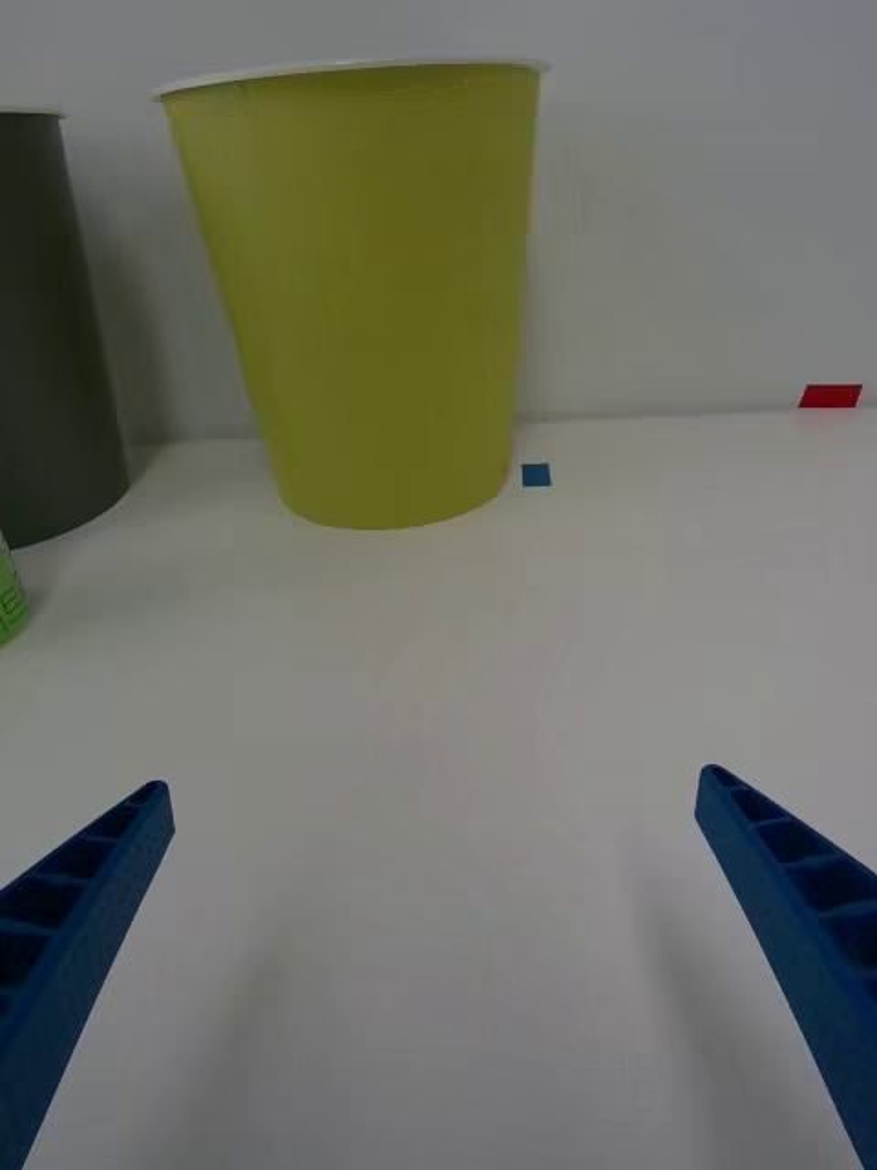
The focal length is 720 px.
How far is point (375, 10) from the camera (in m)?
0.433
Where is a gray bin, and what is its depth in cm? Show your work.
Pixel: (52, 331)
Edges: (64, 156), (64, 532)
Size in the image = 532 − 156 = 376 px
Real size ≈ 22.2 cm
Distance = focal length × real size / size in the image = 720 × 22.2 / 376 = 42.5 cm
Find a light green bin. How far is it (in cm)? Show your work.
Pixel: (366, 295)
Edges: (349, 64), (359, 530)
Size in the image = √((359 − 349)² + (530 − 64)²) = 466 px
Real size ≈ 23.1 cm
Distance = focal length × real size / size in the image = 720 × 23.1 / 466 = 35.7 cm
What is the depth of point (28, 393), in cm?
41.2
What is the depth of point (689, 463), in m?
0.493
